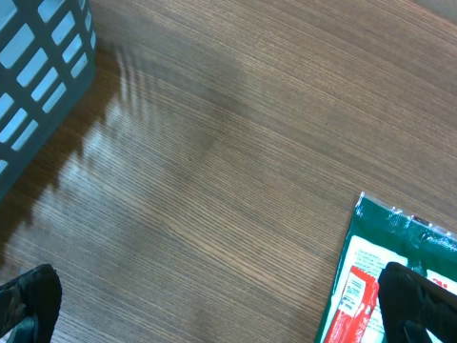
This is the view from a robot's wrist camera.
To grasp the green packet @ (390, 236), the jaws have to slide right.
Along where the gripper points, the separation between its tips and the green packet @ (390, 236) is 16.7 centimeters.
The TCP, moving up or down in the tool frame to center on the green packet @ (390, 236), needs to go 11.2 centimeters down.
